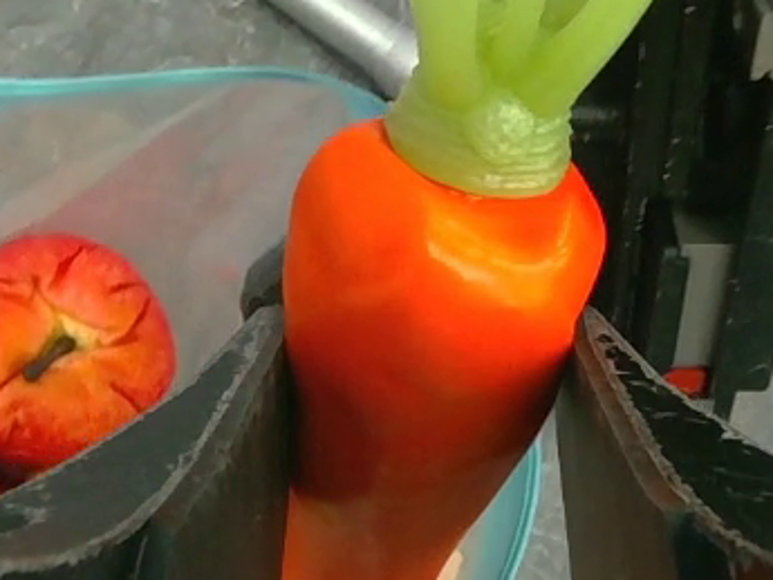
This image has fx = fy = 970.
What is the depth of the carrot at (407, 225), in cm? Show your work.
Real size ≈ 3.9 cm
Edges: (293, 200), (599, 269)
Size in pixels = √((599 - 293)² + (269 - 200)²) = 314 px
Depth = focal length · real size / size in pixels = 970 · 3.9 / 314 = 12.0 cm
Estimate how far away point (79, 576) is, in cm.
5.8
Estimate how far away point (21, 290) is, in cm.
25.7
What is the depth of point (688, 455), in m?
0.089
